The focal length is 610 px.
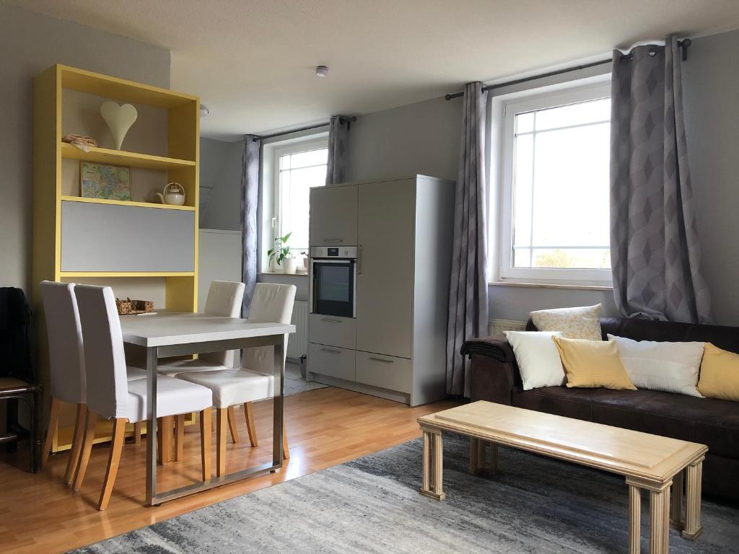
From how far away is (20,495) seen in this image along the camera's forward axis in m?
2.73

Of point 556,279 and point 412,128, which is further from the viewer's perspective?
point 412,128

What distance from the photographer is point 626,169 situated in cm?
395

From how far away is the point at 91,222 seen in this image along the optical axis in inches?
135

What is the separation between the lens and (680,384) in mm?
3221

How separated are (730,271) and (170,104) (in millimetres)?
3646

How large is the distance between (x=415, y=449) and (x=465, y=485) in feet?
1.92

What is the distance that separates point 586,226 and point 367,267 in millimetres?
1660

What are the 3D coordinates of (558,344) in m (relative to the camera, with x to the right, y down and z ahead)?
(1.11, 0.40, 3.59)

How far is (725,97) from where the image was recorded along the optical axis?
12.0ft

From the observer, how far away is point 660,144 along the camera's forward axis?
3777 mm

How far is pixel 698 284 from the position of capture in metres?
3.60

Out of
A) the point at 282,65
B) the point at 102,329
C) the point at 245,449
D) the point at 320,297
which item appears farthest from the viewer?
the point at 320,297

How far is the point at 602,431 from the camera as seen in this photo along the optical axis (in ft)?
8.47

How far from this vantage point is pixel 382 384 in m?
4.75

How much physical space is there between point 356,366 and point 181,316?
1820 mm

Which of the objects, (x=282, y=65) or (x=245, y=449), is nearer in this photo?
(x=245, y=449)

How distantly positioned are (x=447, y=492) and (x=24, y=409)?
2.46 metres

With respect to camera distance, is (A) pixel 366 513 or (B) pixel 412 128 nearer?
(A) pixel 366 513

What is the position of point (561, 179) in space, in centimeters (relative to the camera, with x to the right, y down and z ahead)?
(142, -72, 452)

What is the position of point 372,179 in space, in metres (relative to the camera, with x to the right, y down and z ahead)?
(0.02, -0.90, 5.61)

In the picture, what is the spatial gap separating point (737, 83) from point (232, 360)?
11.3 ft

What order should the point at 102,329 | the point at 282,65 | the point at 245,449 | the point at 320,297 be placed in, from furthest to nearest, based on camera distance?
1. the point at 320,297
2. the point at 282,65
3. the point at 245,449
4. the point at 102,329
